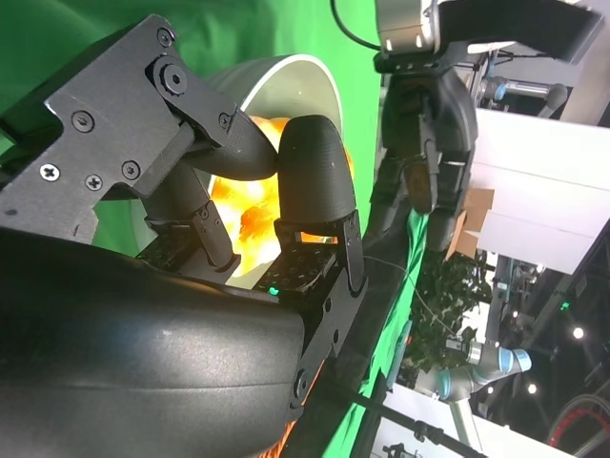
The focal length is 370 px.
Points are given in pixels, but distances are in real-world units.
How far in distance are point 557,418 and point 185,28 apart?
18.832 feet

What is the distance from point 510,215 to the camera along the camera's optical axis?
8.454 feet

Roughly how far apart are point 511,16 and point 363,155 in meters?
0.46

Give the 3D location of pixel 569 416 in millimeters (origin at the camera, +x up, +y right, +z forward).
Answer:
(-2225, 3076, 4334)

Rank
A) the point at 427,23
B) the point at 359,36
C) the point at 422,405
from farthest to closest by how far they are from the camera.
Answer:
1. the point at 422,405
2. the point at 359,36
3. the point at 427,23

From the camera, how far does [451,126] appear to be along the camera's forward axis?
1.132 feet

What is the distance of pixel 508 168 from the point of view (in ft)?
7.80

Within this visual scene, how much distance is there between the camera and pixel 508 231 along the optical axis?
2.66 m

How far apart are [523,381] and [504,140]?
400.5 cm

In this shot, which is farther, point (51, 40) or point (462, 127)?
point (462, 127)

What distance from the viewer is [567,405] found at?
4386 millimetres

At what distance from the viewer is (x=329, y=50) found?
0.47 metres

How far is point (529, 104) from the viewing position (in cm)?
254.6

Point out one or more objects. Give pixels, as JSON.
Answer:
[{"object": "bowl", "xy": [296, 82]}]

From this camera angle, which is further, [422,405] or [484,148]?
[484,148]

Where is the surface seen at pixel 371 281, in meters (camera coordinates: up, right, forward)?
(-0.169, 0.195, 1.170)

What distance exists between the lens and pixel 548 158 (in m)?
2.23

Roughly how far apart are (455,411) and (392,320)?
2.151 ft
